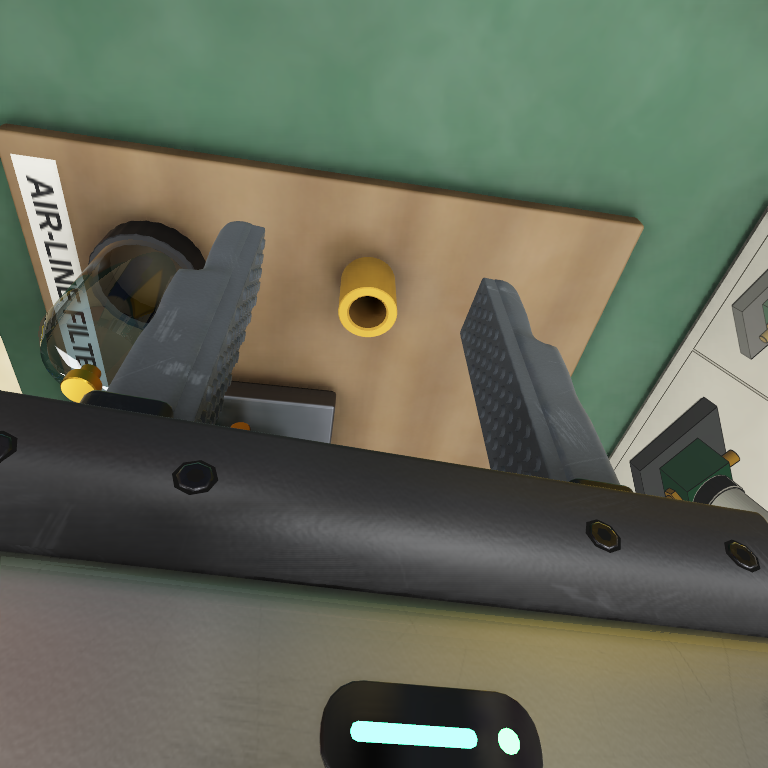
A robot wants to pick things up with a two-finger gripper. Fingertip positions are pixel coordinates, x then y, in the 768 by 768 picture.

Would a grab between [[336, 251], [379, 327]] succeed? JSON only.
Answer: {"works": true}

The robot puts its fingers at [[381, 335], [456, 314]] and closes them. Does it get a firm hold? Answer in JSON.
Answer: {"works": false, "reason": "misses"}

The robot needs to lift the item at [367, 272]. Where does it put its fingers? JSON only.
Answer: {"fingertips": [[319, 287], [415, 289]]}

